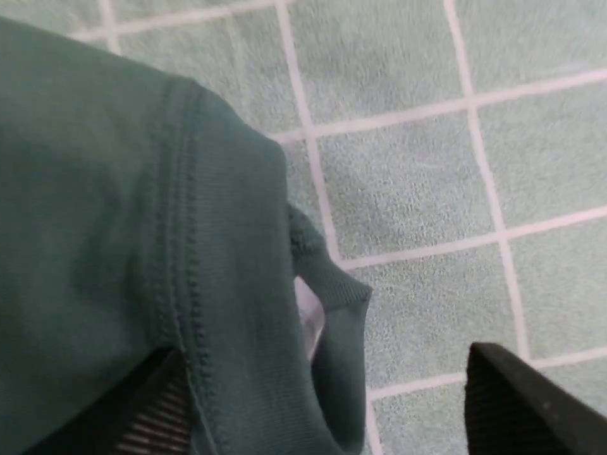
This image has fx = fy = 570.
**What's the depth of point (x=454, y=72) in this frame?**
Its depth is about 0.16 m.

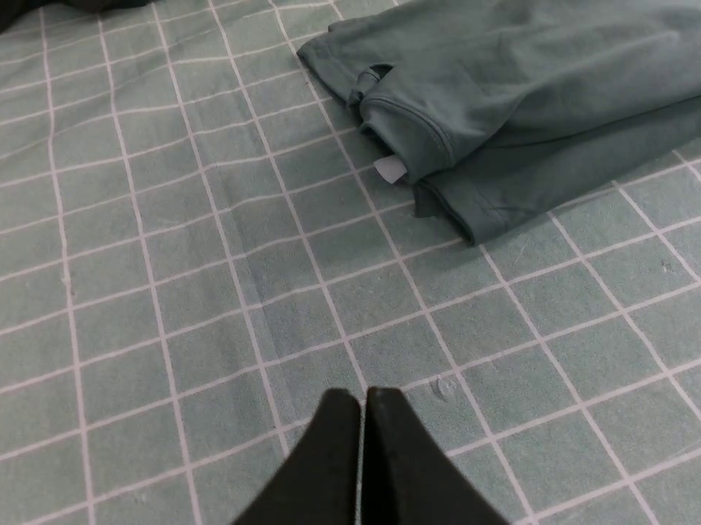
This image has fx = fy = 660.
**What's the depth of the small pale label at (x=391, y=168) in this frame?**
Its depth is about 0.38 m.

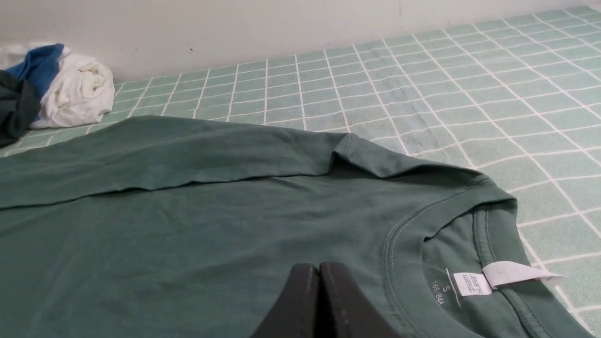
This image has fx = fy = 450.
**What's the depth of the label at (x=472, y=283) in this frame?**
Its depth is about 0.29 m.

